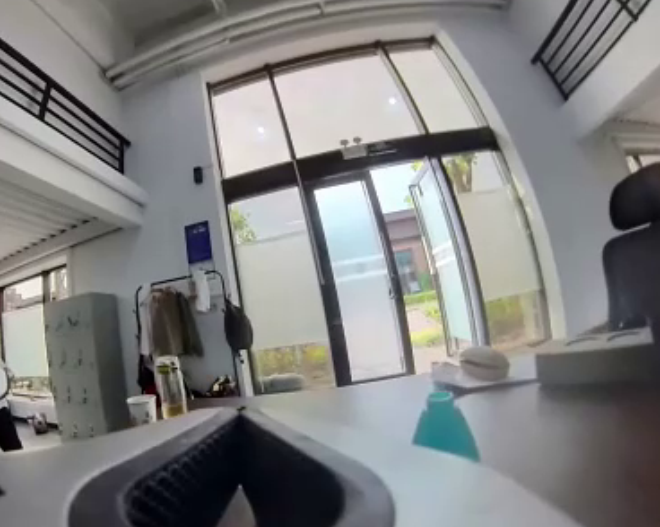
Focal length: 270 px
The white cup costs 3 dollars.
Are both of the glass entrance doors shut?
No, one is open.
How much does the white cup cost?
The white cup costs 3 dollars.
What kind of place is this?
An indoor office-like space
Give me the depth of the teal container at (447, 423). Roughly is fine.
0.2 m
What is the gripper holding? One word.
Nothing
